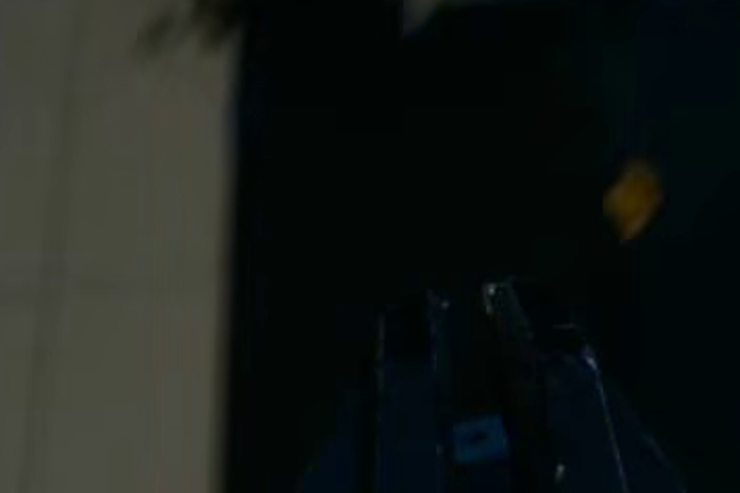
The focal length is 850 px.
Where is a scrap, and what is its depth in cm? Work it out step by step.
Location: (630, 196)
Edge pixels: (613, 184), (653, 217)
Apparent size = √((653 − 613)² + (217 − 184)²) = 52 px
Physical size ≈ 4.5 cm
Distance from the camera = focal length × physical size ÷ apparent size = 850 × 4.5 ÷ 52 = 73.6 cm
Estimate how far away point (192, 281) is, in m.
0.782
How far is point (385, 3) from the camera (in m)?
0.847
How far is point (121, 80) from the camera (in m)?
0.874
